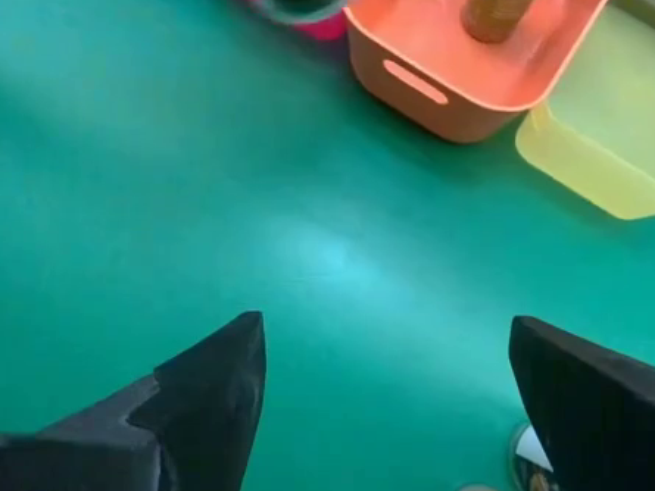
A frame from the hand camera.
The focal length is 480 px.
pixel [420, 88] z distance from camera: 12 in
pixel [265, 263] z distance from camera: 13 in
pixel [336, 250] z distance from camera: 13 in
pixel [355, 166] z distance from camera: 14 in
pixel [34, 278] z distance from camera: 13 in
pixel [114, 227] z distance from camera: 13 in
